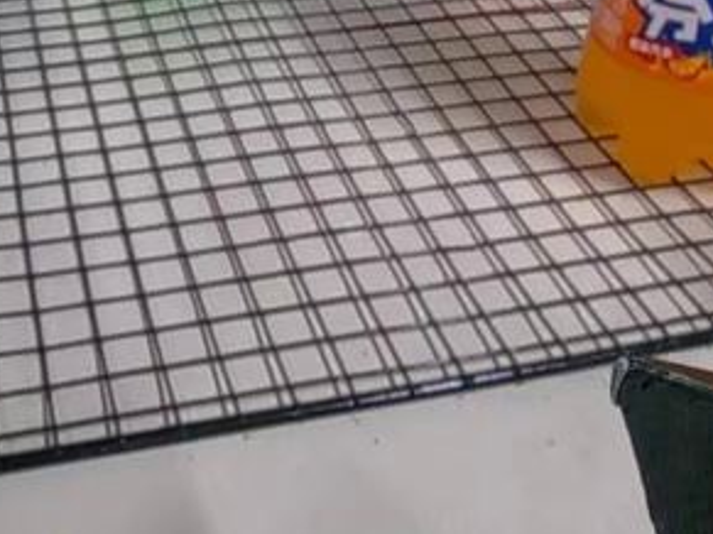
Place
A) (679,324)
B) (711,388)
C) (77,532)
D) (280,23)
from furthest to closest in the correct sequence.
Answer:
(280,23), (679,324), (77,532), (711,388)

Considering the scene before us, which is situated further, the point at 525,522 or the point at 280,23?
the point at 280,23

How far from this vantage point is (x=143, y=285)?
234 millimetres

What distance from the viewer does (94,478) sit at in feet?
0.61

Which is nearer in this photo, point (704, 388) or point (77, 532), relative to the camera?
point (704, 388)

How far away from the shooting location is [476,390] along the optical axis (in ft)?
0.72

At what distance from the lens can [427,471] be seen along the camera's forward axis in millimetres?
199

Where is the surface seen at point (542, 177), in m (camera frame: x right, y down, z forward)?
(0.051, -0.025, 0.285)

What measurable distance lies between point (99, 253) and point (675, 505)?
17.4 cm

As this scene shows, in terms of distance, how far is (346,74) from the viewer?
316 mm

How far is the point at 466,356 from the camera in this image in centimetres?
22.8

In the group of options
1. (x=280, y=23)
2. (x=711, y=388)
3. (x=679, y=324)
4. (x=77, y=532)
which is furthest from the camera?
(x=280, y=23)

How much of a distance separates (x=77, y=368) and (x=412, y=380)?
0.247 feet

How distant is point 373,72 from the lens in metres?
0.32

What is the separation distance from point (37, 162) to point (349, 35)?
0.394 feet

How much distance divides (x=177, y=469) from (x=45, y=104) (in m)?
0.15

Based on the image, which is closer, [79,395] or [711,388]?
[711,388]

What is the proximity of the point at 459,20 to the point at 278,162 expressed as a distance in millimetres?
106

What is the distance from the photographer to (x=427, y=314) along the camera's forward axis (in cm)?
23.8

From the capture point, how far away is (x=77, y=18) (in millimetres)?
330

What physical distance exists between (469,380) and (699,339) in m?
0.06

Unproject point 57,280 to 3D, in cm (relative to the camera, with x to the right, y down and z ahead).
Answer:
(-7.4, 0.3, 23.2)

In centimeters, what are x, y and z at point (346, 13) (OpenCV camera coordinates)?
(-0.4, -8.8, 34.6)
